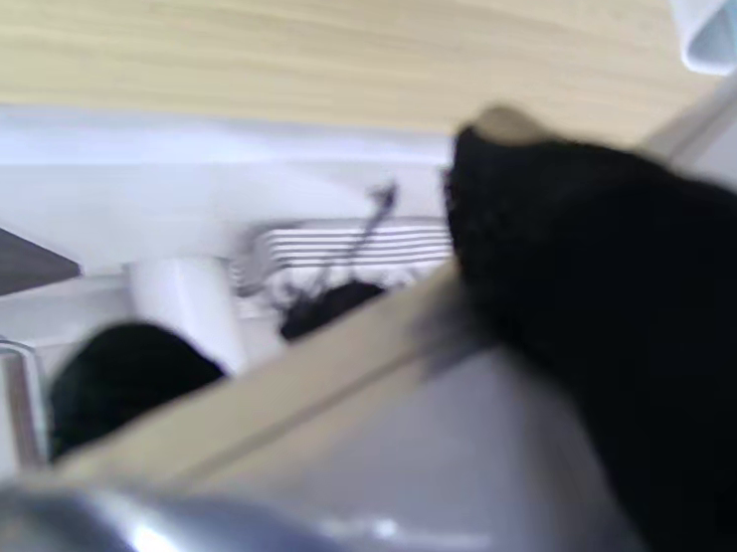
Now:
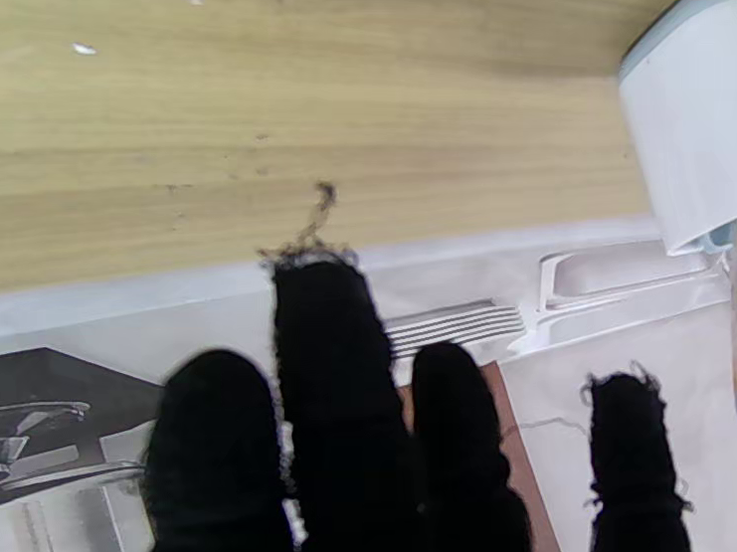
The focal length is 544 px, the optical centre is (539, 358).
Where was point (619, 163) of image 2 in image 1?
[629, 42]
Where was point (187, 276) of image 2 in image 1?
[90, 118]
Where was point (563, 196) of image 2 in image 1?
[563, 93]
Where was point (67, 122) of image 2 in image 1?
out of view
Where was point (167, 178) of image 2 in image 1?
out of view
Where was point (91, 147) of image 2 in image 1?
out of view
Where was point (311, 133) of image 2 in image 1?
out of view
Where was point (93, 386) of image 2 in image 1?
out of view
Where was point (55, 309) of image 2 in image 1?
out of view
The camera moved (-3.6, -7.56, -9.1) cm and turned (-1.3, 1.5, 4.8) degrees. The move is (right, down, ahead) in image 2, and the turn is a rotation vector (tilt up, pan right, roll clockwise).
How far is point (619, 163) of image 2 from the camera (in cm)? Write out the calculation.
In image 1: (629, 42)
Lens distortion: small
Corrected for the turn = (629, 42) rotated by (1.3, -1.5, -4.8) degrees = (588, 20)
Parallax in y = 20 - 163 = -143 px
Pixels from centre = 20 - 358 = -338 px
Depth = (focal length * move down - pixels from centre * move ahead) / parallax = (544 * (-7.56) - (-338) * (-9.1)) / (-143) = (-4112.64 - 3075.8) / (-143) = -7188.44 / (-143) = 50.3 cm
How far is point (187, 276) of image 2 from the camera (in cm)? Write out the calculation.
In image 1: (90, 118)
Lens distortion: small
Corrected for the turn = (90, 118) rotated by (1.3, -1.5, -4.8) degrees = (41, 138)
Parallax in x = 41 - 187 = -146 px
Pixels from centre = 41 - 539 = -498 px
Depth = (focal length * move right - pixels from centre * move ahead) / parallax = (544 * (-3.6) - (-498) * (-9.1)) / (-146) = (-1958.4 - 4531.8) / (-146) = -6490.2 / (-146) = 44.5 cm
